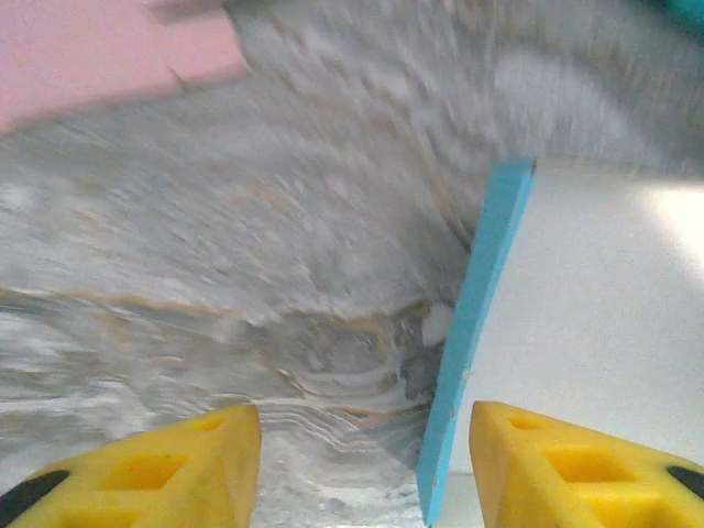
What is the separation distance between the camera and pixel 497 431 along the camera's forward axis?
2.96 inches

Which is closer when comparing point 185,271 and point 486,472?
point 486,472

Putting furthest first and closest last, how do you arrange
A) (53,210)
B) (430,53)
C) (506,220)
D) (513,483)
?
(430,53), (53,210), (506,220), (513,483)

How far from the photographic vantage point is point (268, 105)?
0.598ft

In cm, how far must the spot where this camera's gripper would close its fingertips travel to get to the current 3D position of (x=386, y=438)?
9.6

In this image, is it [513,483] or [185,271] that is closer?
[513,483]

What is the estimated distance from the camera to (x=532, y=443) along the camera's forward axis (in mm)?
70

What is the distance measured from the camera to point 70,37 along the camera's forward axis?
16.4 centimetres

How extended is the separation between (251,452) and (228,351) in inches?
3.64

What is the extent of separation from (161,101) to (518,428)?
17.7 centimetres

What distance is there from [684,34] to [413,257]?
0.18 m

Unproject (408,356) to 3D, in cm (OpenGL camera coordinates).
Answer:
(2.2, -3.9, -18.4)

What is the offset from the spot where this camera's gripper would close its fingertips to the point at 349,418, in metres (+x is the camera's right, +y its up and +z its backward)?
(-0.005, -0.029, -0.086)

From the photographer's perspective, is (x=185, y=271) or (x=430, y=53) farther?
(x=430, y=53)

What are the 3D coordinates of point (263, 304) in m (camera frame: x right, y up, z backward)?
(-0.038, -0.016, -0.177)

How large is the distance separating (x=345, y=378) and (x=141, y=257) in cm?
9.6

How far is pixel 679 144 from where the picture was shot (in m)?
0.21

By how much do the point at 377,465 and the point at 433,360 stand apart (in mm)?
50

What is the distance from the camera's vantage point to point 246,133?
0.592 feet

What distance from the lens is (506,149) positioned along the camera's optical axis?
0.644ft

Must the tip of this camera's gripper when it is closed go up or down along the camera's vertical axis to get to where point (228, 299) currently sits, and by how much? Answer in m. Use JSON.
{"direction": "up", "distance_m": 0.021}

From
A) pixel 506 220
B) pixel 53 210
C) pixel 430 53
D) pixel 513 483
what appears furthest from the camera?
pixel 430 53

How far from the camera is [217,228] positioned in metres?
0.18

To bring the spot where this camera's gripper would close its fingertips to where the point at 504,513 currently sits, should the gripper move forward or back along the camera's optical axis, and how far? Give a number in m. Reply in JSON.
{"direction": "back", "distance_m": 0.020}

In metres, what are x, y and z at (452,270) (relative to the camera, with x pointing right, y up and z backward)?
(0.042, -0.002, -0.189)

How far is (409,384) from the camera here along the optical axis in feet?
0.60

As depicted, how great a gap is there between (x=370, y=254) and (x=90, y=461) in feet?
0.43
